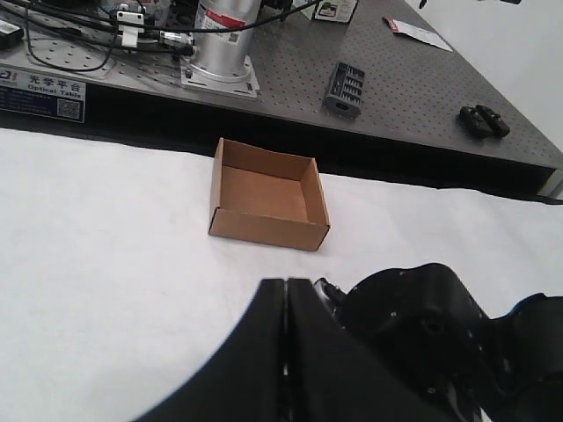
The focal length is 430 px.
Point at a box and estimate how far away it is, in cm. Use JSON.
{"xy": [266, 196], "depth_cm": 64.7}
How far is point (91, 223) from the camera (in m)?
0.516
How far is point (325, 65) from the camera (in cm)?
95.2
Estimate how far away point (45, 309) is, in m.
0.425
